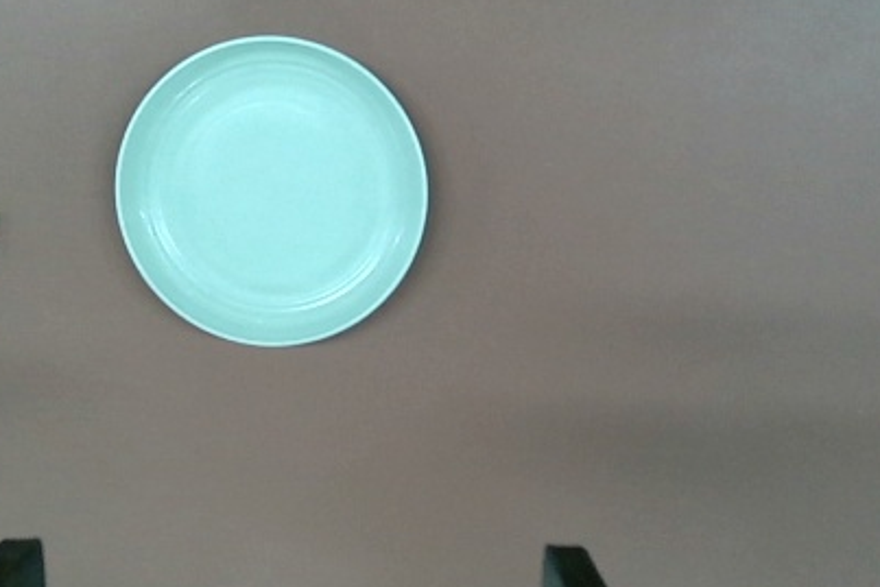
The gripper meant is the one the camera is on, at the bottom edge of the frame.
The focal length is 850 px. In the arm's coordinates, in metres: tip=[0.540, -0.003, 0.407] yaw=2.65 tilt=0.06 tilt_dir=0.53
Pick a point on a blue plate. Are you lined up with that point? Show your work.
Blue plate: at (271, 182)
Spot straight below the gripper: (354, 244)
Gap right in the picture ≈ -0.054 m
Gap up in the picture ≈ 0.041 m
Picture right, in the arm's axes = (cos(yaw), sin(yaw)) = (cos(2.65), sin(2.65)) = (-0.882, 0.472)
Picture up, in the arm's axes = (-sin(yaw), cos(yaw)) = (-0.472, -0.882)
Move = gap right × picture right + gap up × picture up = -0.054 × (-0.882, 0.472) + 0.041 × (-0.472, -0.882) = (0.028, -0.062) m
Target = tip + move = (0.540, -0.003) + (0.028, -0.062) = (0.568, -0.065) m
Length of the move = √(0.028² + (-0.062)²) = 0.068 m
Lined up (within 0.02 m)? 0.068 ≥ 0.02, so no
